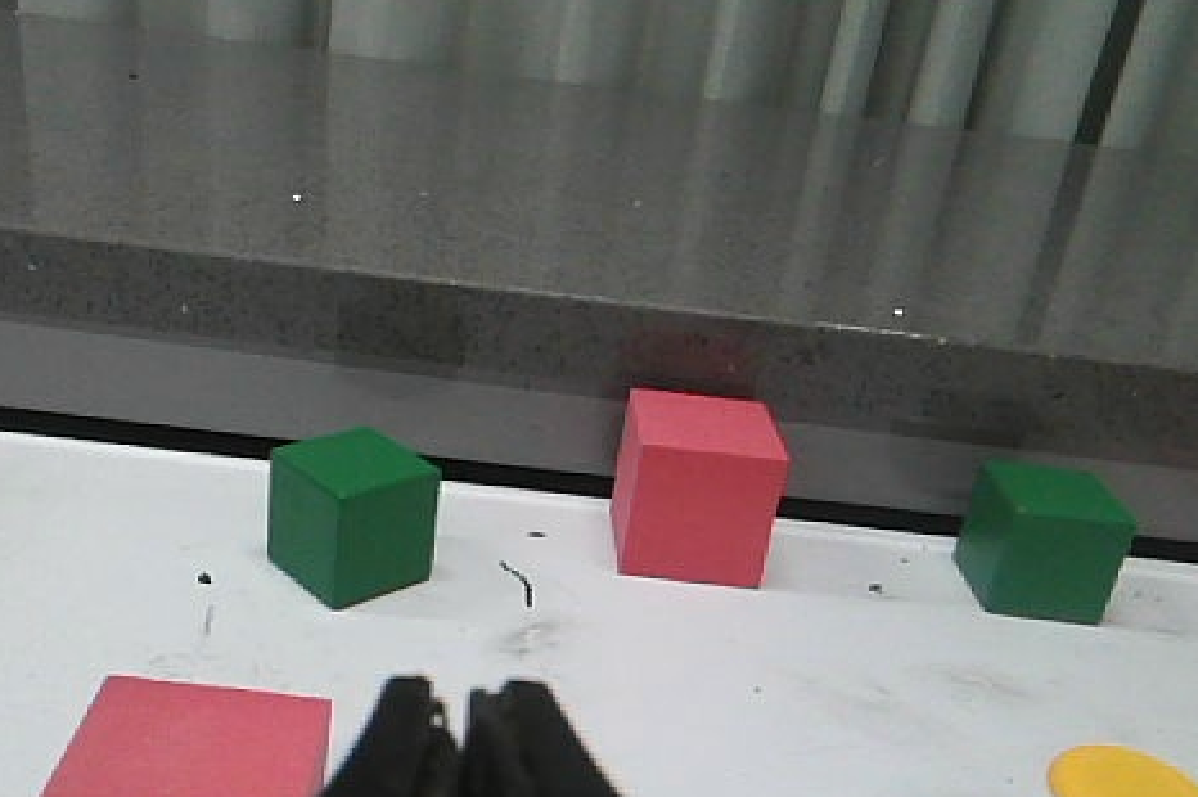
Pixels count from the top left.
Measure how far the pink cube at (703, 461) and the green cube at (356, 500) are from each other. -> 13.9 centimetres
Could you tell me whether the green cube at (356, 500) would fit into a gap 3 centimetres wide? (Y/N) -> N
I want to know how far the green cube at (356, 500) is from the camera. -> 45.7 centimetres
